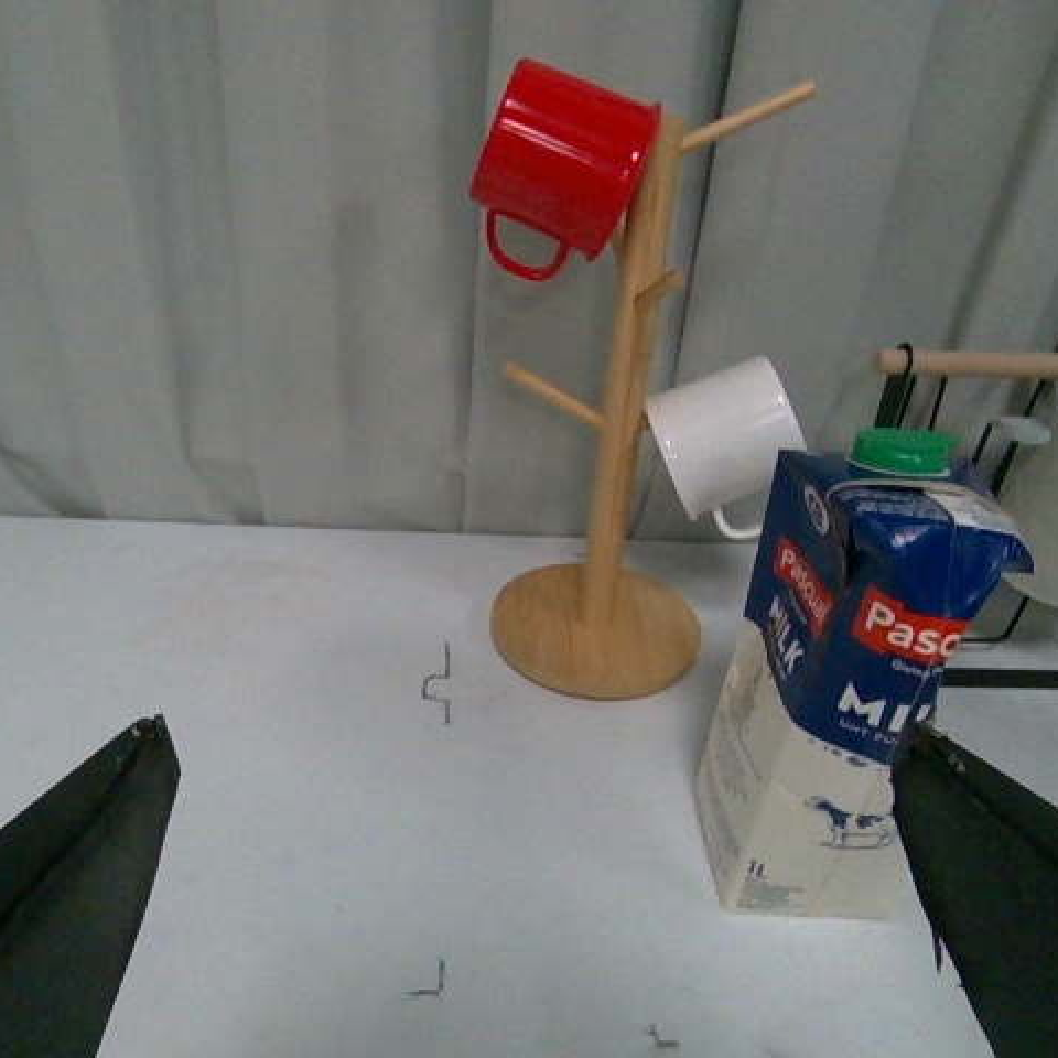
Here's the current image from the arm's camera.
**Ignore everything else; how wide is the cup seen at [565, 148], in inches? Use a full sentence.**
To grasp the cup seen at [565, 148], the gripper must open about 2.6 in.

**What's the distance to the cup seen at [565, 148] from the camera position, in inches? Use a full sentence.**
Seen from the camera, the cup seen at [565, 148] lies at a depth of 14.5 in.

